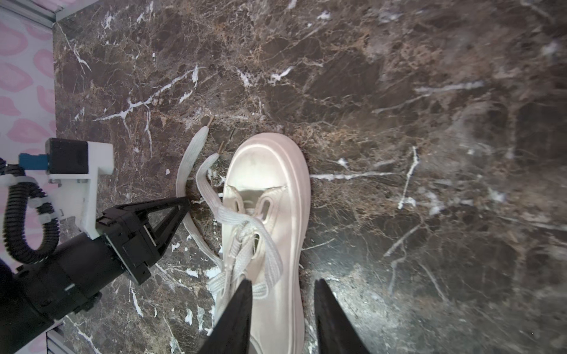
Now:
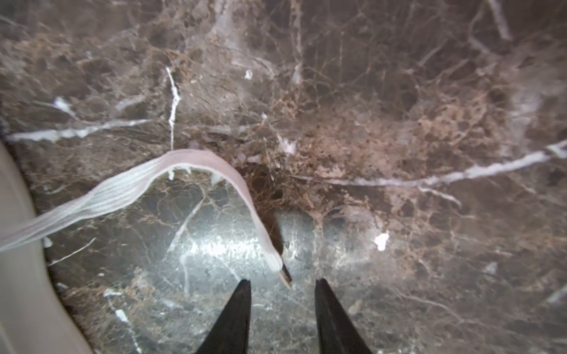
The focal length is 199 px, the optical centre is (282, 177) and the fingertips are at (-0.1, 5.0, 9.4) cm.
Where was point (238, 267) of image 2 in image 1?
[440, 279]
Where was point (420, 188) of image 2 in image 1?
out of view
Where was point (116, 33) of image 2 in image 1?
[386, 129]
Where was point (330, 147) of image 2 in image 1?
[537, 200]
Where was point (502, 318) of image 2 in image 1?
out of view
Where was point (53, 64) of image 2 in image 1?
[344, 142]
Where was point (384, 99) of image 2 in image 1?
out of view
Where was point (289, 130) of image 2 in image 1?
[499, 186]
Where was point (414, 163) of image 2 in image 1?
out of view
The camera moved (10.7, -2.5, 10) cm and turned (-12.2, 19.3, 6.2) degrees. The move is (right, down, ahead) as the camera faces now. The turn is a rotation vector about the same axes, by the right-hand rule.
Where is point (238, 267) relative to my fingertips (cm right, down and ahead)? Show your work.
In image 1: (440, 279)
Lens distortion: small
Without the rotation = (440, 279) rotated by (12.2, -19.3, -6.2) degrees = (350, 208)
Disparity in x = 350 − 238 = 112 px
Pixels from centre = 350 − 282 = 68 px
Depth = (focal length × move right − pixels from centre × move ahead) ÷ disparity = (199 × 10.7 − 68 × 10) ÷ 112 = (2129.3 − 680) ÷ 112 = 1449.3 ÷ 112 = 12.9 cm
Right of the camera ≈ -2.8 cm
Down from the camera ≈ 5.5 cm
From the fingertips = (right, down, depth) − fingertips = (-2.8, 5.5, 12.9) − (-0.1, 5.0, 9.4) = (-2.7, 0.5, 3.5) cm
Between the fingers? no
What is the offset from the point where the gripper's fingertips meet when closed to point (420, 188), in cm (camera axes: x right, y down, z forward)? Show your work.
In image 1: out of view, so can't triangulate
Estimated depth ≈ 10.9 cm
Right of the camera = (x − centre x) × depth ÷ focal length = (420 − 282) × 10.9 ÷ 199 = 7.6 cm
Down from the camera = (y − centre y) × depth ÷ focal length = (188 − 177) × 10.9 ÷ 199 = 0.6 cm
From the fingertips = (right, down, depth) − fingertips = (7.6, 0.6, 10.9) − (-0.1, 5.0, 9.4) = (7.7, -4.4, 1.5) cm
Between the fingers? no
